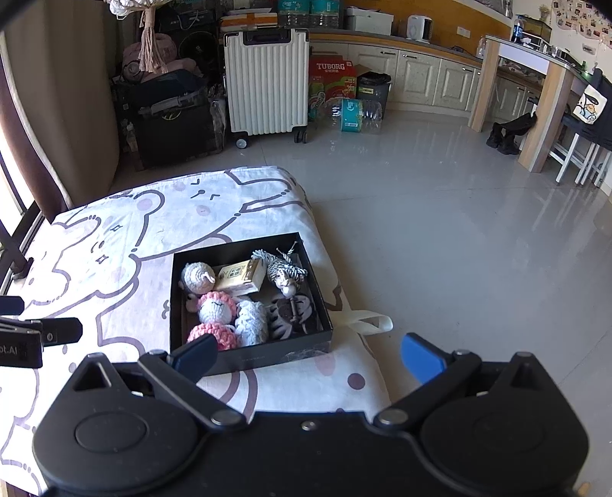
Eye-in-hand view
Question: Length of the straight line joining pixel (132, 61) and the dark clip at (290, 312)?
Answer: Straight line: 122.0 centimetres.

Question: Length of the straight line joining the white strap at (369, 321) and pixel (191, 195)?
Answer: Straight line: 50.1 centimetres.

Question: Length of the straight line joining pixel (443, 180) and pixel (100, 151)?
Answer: Straight line: 141.9 centimetres.

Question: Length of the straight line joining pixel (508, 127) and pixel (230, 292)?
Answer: Straight line: 182.0 centimetres.

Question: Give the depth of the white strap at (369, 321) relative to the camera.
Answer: 41.5 centimetres or so.

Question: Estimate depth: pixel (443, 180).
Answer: About 107.8 centimetres from the camera.

